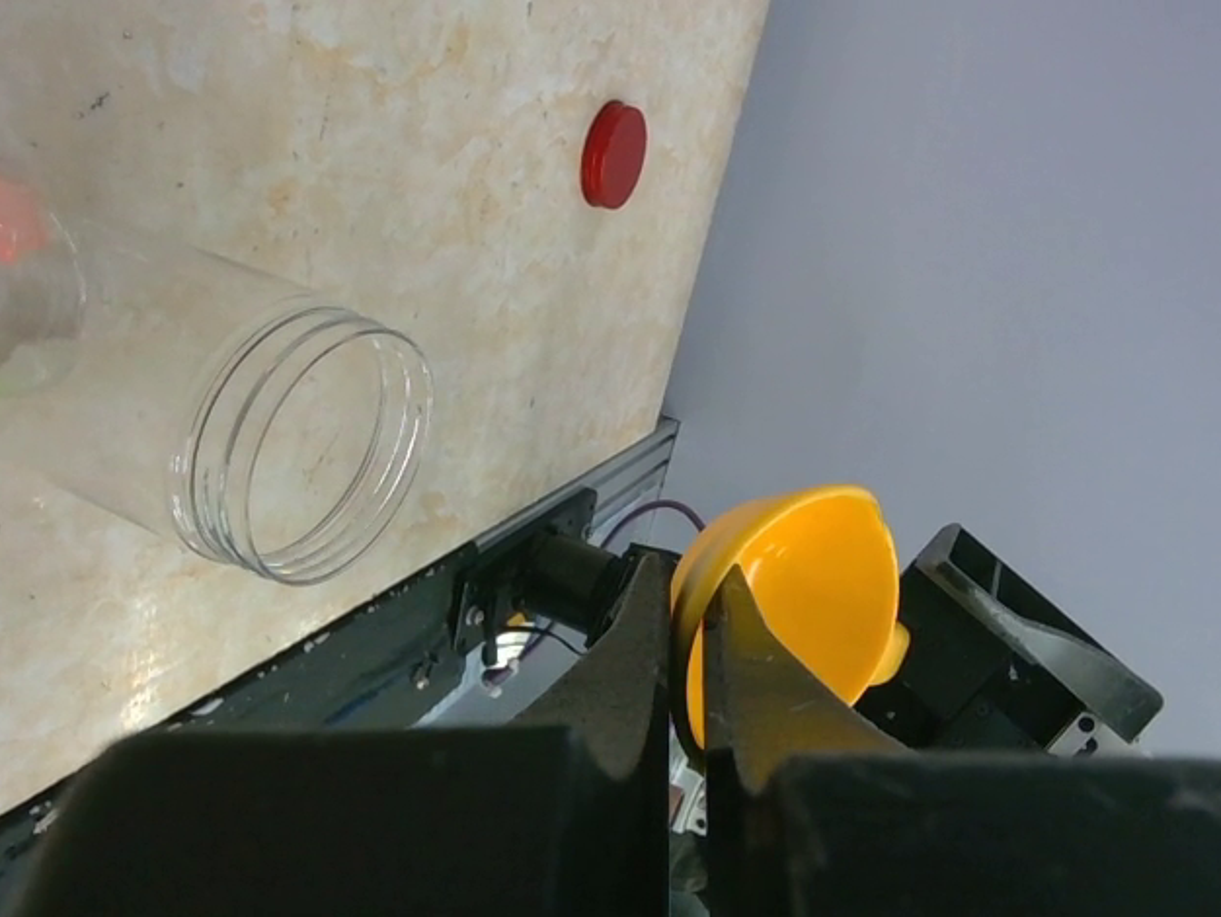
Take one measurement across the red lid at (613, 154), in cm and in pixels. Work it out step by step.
True span ≈ 6.0 cm
Edges: (603, 205), (623, 104)
Span in pixels = √((623 − 603)² + (205 − 104)²) = 103 px
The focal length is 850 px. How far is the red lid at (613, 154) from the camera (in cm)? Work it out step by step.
Depth = focal length × true span / span in pixels = 850 × 6.0 / 103 = 49.5 cm
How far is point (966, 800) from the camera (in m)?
0.032
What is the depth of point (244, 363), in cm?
16.4
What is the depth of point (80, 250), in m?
0.235
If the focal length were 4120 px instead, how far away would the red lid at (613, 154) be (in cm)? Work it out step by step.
Depth = focal length × true span / span in pixels = 4120 × 6.0 / 103 = 240.0 cm
